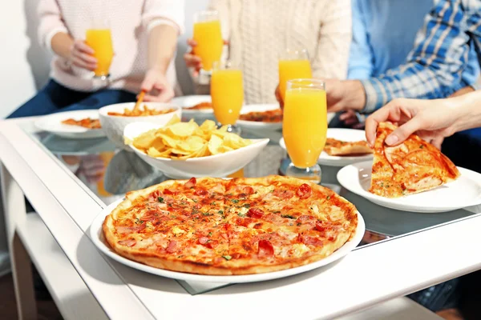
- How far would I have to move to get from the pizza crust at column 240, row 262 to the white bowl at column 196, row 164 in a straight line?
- 0.384 m
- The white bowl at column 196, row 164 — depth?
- 1.266 m
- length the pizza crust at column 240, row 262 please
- 0.293 m
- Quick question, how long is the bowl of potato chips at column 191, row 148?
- 0.220 m
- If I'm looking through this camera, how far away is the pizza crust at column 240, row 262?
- 0.907 m
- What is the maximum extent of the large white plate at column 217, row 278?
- 0.318 m
